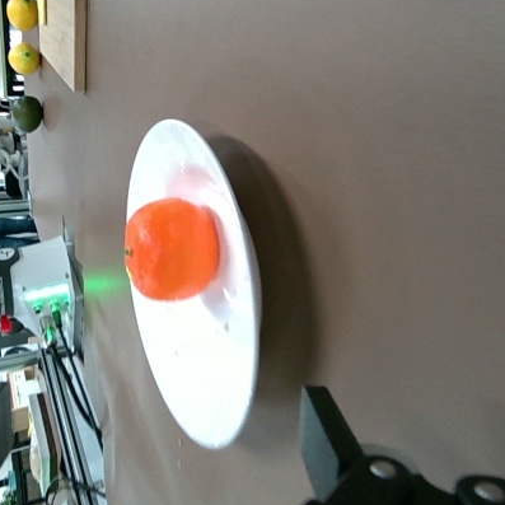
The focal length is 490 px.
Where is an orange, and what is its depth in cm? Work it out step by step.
Location: (171, 247)
Endpoints: (172, 197), (172, 300)
Apparent span = 300 - 197 = 103 px
True span: about 6.9 cm
Depth = focal length * true span / apparent span = 490 * 6.9 / 103 = 32.8 cm
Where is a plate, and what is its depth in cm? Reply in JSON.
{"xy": [197, 387], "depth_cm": 34.7}
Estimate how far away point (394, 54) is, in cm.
19.2
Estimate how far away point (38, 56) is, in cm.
106.2
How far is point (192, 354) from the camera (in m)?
0.37
